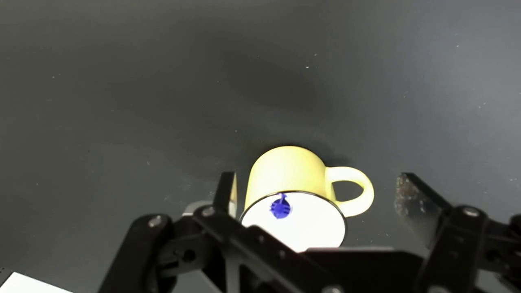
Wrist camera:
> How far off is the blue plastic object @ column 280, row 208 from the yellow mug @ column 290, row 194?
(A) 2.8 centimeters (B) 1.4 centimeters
(B)
